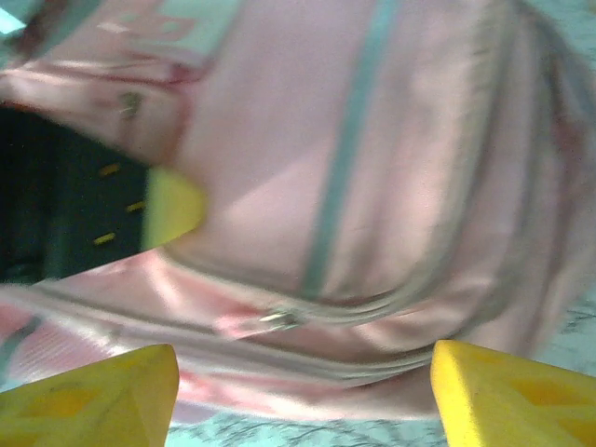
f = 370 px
sideways move to the bag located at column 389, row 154 - right by 0.04 m
fingers-to-bag vertical offset, gripper frame - up by 0.03 m
the bag camera depth - 0.16 m
